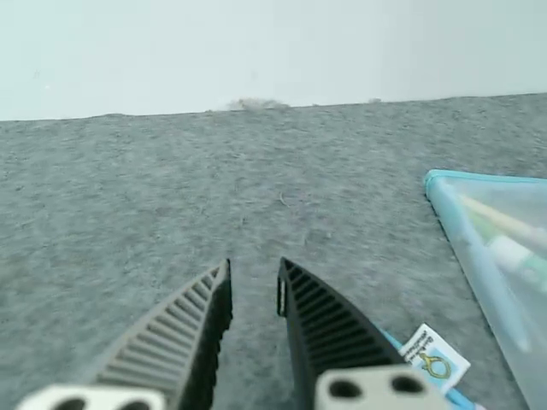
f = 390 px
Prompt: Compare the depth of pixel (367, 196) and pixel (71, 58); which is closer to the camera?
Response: Pixel (367, 196).

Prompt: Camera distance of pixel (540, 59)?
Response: About 18.5 inches.

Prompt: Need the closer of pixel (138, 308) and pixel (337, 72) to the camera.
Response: Pixel (138, 308).

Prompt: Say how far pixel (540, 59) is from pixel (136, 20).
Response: About 18.7 inches.

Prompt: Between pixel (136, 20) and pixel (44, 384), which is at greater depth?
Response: Pixel (136, 20).

